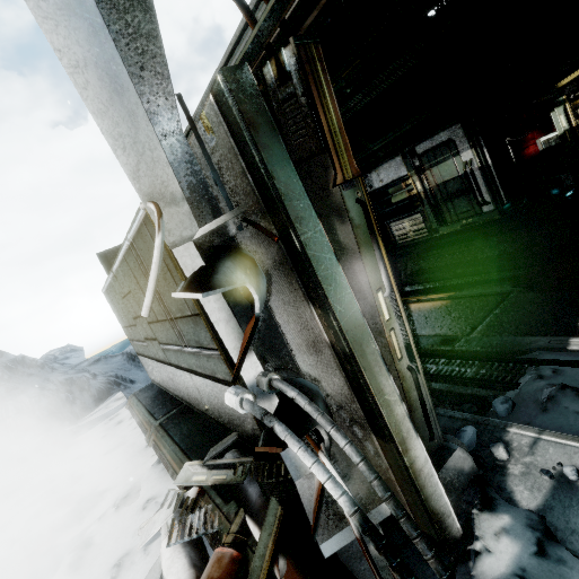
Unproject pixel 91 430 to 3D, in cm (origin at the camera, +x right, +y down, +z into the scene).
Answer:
(-465, 332, 869)

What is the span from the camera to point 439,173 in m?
9.81

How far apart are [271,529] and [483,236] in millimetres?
7770

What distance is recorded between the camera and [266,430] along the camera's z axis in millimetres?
1404

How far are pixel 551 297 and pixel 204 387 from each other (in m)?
4.87

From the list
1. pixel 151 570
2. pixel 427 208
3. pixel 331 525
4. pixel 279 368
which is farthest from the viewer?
pixel 427 208

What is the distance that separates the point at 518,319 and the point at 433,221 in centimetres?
636

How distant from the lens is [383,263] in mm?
1770

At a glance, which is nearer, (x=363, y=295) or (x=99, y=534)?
(x=363, y=295)

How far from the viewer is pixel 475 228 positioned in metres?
9.22

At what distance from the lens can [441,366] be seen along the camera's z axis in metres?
4.61

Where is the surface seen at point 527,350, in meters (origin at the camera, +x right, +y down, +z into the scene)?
(2.71, 0.69, 4.07)

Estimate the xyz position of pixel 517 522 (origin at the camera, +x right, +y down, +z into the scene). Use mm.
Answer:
(1201, 1219, 1908)

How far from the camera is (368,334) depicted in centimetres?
183

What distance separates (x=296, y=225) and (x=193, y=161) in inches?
31.5

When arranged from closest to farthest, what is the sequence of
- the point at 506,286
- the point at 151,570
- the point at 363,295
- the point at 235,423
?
the point at 363,295
the point at 151,570
the point at 235,423
the point at 506,286

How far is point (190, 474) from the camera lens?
12.4 feet

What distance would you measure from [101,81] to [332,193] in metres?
1.03

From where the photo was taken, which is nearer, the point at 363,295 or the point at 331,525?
the point at 331,525

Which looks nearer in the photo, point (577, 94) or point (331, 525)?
point (331, 525)

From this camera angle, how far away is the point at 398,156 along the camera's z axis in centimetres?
1052

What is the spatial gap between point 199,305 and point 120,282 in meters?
3.56

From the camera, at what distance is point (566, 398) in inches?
118
